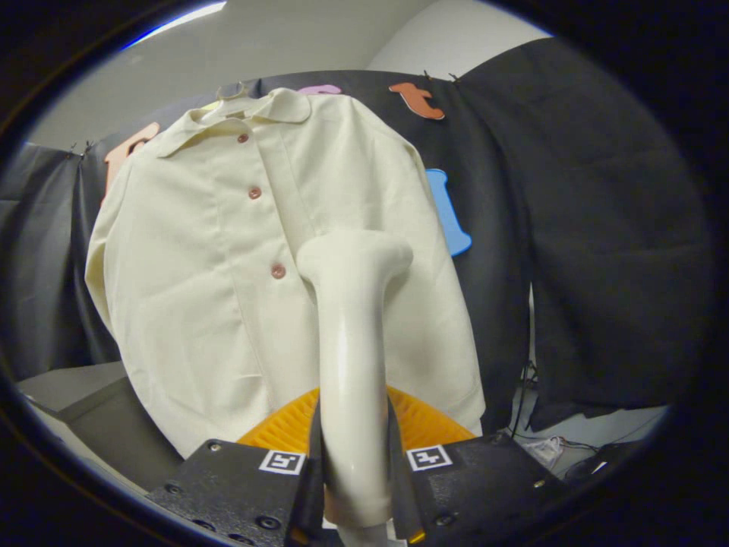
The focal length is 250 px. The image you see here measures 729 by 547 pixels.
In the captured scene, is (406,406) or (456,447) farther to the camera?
(406,406)

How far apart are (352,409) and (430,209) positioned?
24.2 centimetres

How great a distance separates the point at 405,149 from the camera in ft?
0.933

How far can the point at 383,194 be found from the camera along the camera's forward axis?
27.0cm

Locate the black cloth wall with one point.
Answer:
[586,228]

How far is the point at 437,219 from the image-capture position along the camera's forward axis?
268mm

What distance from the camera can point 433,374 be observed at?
0.750 ft

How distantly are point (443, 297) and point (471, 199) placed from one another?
0.602 metres

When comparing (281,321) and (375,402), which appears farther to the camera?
(281,321)

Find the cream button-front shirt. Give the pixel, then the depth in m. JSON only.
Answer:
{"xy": [222, 265], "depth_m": 0.215}

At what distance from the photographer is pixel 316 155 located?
26.7cm

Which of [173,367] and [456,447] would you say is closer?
[456,447]

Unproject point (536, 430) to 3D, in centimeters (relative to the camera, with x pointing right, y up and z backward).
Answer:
(100.5, -100.4, -86.7)

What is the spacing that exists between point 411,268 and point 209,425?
0.286 meters

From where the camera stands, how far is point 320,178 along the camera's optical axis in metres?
0.261

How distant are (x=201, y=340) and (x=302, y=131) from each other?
1.009 ft

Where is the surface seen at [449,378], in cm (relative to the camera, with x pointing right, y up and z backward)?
(9.0, -12.5, -22.8)

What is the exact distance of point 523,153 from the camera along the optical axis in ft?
2.119

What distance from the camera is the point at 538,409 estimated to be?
33.94 inches

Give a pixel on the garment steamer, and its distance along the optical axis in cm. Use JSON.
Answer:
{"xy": [351, 365], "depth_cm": 11.8}
